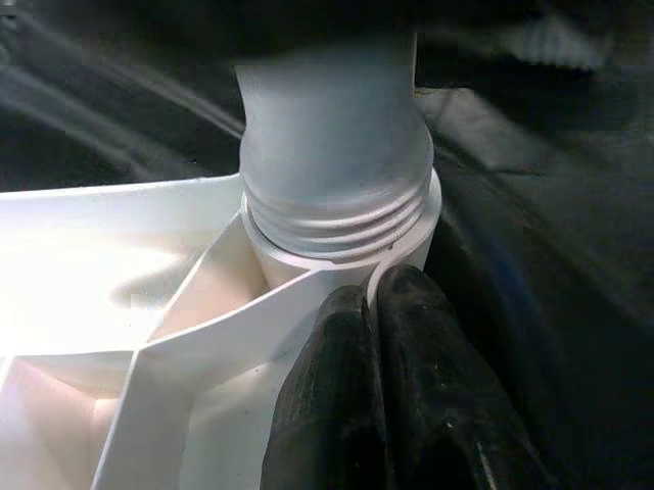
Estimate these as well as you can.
Operator: From where this photo was taken, how far away is the spot at (389,154)? No need to be exact.
Robot: Approximately 83 millimetres
Operator: How far is the corner socket at (307,261) to the spot at (359,248)? No need to be exact. Answer "unknown" if you can't see it.
Robot: Approximately 13 millimetres
